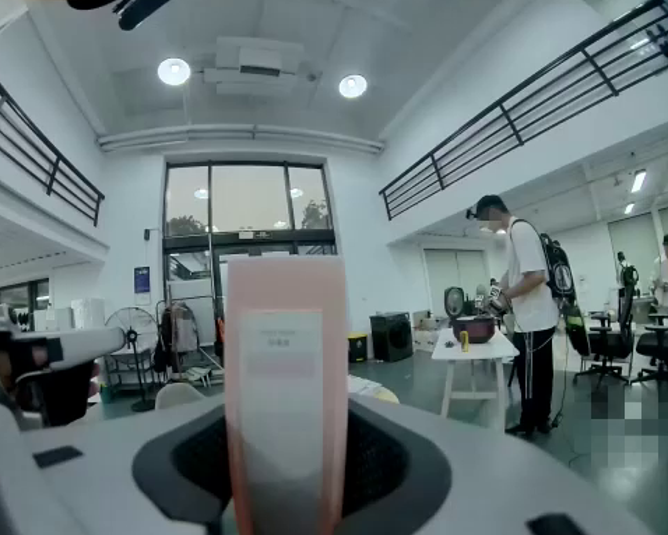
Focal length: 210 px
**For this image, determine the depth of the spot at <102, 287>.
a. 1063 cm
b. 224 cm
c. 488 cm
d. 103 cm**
b

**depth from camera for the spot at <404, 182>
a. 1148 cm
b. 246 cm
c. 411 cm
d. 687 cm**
c

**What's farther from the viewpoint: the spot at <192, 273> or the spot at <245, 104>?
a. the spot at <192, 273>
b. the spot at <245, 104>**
b

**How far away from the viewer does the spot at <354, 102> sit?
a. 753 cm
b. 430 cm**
b

